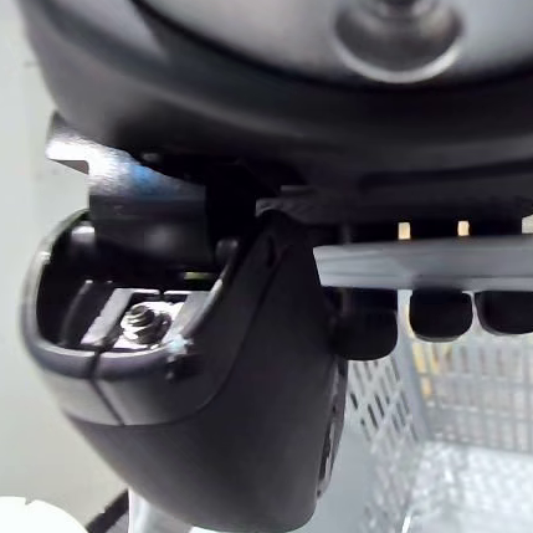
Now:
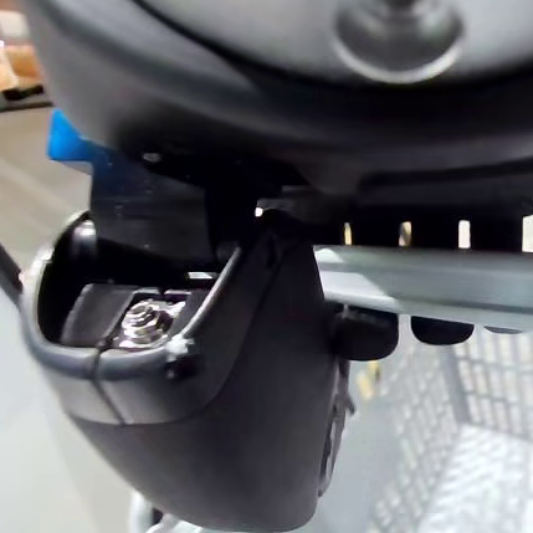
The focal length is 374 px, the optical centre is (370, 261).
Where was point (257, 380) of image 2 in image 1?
on the gripper
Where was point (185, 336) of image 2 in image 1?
on the gripper
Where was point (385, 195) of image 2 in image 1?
on the gripper
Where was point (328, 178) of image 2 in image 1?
on the gripper
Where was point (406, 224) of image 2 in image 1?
moved
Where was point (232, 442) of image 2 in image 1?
on the gripper
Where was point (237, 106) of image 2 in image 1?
on the gripper
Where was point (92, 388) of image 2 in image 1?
on the gripper
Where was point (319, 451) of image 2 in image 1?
on the gripper
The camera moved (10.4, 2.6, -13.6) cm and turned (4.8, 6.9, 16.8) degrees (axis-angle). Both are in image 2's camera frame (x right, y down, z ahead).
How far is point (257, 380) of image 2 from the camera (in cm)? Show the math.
Same point in image 1: it moves with the camera, so can't triangulate
Depth ≈ 6.5 cm
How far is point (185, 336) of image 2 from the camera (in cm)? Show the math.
Same point in image 1: it moves with the camera, so can't triangulate
Depth ≈ 5.2 cm
